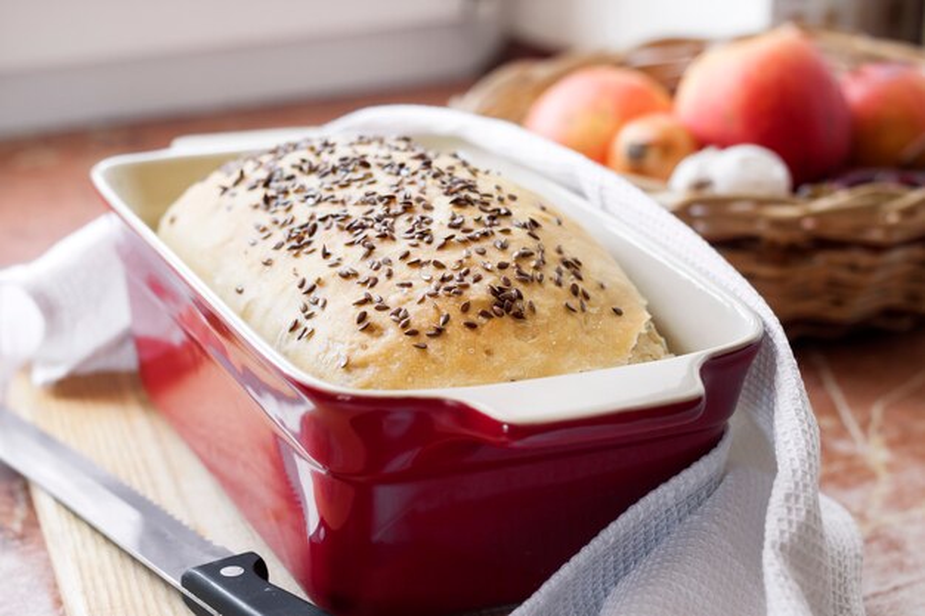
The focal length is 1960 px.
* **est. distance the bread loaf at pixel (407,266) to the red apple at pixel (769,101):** 31cm
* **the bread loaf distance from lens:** 72cm
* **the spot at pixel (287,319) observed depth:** 72cm
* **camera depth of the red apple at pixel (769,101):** 96cm
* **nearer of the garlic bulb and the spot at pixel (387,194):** The spot at pixel (387,194)
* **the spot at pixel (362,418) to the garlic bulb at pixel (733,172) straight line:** 33cm
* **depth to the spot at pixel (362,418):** 63cm
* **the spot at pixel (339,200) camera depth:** 77cm
